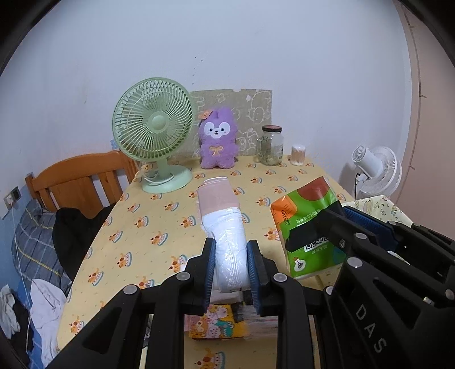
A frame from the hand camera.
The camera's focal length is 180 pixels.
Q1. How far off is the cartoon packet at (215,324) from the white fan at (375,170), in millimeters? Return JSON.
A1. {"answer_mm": 860}

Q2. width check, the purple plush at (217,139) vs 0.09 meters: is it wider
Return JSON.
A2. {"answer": true}

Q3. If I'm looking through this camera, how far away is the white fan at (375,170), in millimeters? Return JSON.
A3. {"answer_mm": 597}

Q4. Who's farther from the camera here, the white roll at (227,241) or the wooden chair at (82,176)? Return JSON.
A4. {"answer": "wooden chair"}

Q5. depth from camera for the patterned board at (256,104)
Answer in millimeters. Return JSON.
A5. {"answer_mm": 612}

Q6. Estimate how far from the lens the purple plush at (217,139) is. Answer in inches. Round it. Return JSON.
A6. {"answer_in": 23}

